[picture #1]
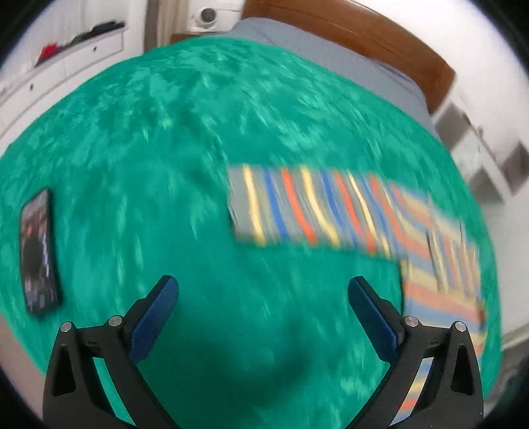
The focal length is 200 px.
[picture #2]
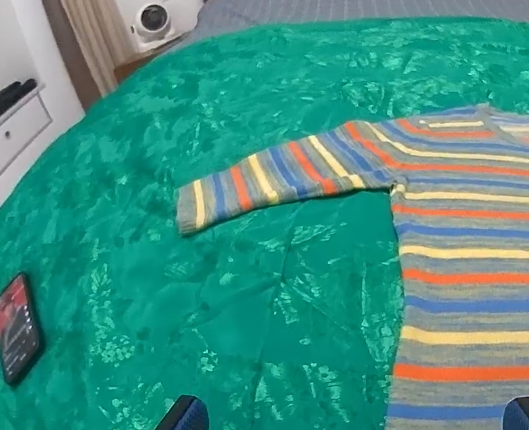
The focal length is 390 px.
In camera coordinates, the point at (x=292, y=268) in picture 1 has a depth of 0.198 meters.
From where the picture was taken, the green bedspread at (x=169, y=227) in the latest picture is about 0.427 meters away.
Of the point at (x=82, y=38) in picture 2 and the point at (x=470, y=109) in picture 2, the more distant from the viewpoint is the point at (x=82, y=38) in picture 2.
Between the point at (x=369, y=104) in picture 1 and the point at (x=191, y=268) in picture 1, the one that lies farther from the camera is the point at (x=369, y=104) in picture 1.
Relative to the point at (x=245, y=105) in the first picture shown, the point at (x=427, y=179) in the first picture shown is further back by 0.078 meters.
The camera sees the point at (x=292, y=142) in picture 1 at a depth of 0.307 meters.
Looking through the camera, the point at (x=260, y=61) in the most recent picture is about 0.861 meters away.
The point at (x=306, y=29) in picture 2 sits 1.047 meters from the camera.
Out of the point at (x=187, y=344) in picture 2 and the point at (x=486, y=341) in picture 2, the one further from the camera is the point at (x=187, y=344) in picture 2.
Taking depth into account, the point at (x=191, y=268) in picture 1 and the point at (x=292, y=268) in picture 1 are 0.097 meters apart.
